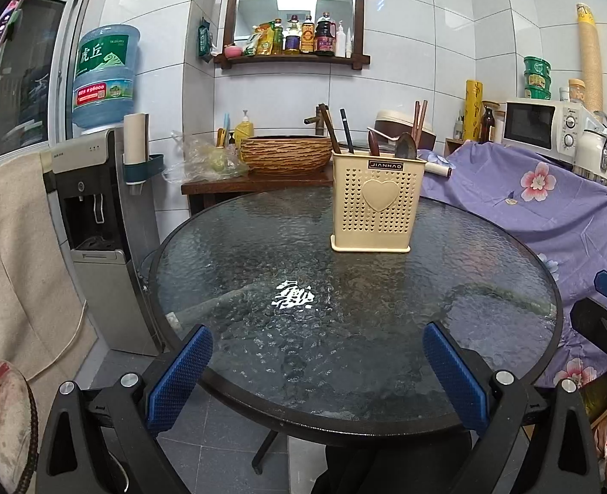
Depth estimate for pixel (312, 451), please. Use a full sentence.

The distance between the lens and pixel (312, 451) is 25.3 inches.

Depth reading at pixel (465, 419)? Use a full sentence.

The z-distance from the camera to pixel (465, 419) is 2.3 inches.

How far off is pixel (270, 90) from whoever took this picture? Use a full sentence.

The estimated depth of pixel (270, 90) from the camera is 45.5 inches.

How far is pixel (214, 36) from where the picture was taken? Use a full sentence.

From the viewpoint of this photo, pixel (214, 36) is 37.3 inches away.

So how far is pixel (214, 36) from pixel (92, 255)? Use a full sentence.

The Euclidean distance from pixel (214, 36) to pixel (92, 255) measures 45.2 inches.

